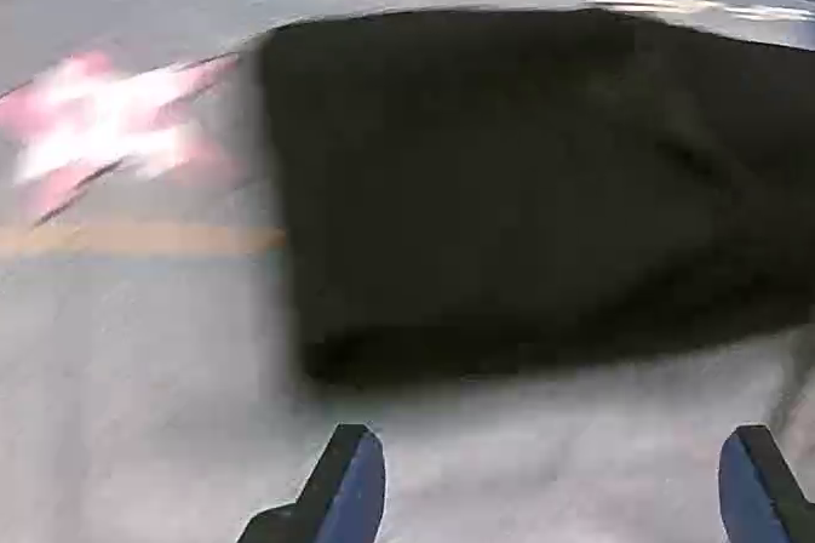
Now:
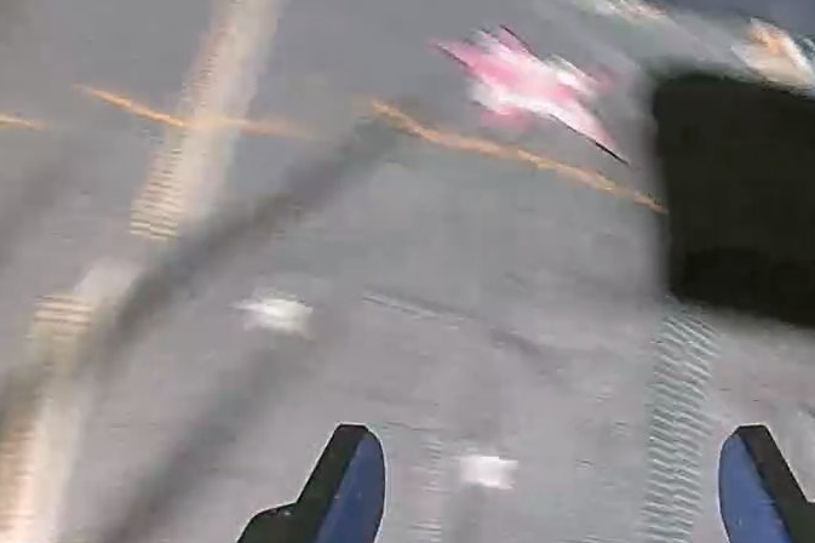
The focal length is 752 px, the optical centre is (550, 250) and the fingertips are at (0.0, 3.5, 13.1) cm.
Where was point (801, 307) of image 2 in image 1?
[506, 349]
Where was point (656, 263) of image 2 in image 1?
[285, 342]
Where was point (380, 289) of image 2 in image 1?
out of view
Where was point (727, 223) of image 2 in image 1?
[381, 250]
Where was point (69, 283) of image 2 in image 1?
out of view
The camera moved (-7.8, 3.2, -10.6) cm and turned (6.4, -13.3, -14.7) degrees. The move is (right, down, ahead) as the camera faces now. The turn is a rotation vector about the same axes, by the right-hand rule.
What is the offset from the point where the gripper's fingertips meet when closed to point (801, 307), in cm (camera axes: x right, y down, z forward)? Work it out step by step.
Same point in image 1: (506, 349)
Lens distortion: small
Without the rotation = (506, 349) rotated by (-6.4, 13.3, 14.7) degrees = (645, 445)
Disparity in x = 645 - 801 = -156 px
Pixels from centre = 645 - 550 = 95 px
Depth = (focal length · move right - pixels from centre · move ahead) / disparity = (752 · (-7.8) - 95 · (-10.6)) / (-156) = (-5865.6 - (-1007)) / (-156) = -4858.6 / (-156) = 31.1 cm
Right of the camera ≈ 10.8 cm
Down from the camera ≈ 2.4 cm
Offset = (right, down, depth) - fingertips = (10.8, 2.4, 31.1) - (0.0, 3.5, 13.1) = (10.8, -1.1, 18.0) cm
Would closing now pinch that exact spot? no
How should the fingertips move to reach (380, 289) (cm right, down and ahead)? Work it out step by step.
Same point in image 1: out of view, so can't triangulate
Depth ≈ 26.1 cm
Right of the camera = (x - centre x) · depth / focal length = (380 - 550) · 26.1 / 752 = -5.9 cm
Down from the camera = (y - centre y) · depth / focal length = (289 - 250) · 26.1 / 752 = 1.4 cm
Offset = (right, down, depth) - fingertips = (-5.9, 1.4, 26.1) - (0.0, 3.5, 13.1) = (-5.9, -2.1, 13.0) cm
Would closing now pinch that exact spot? no
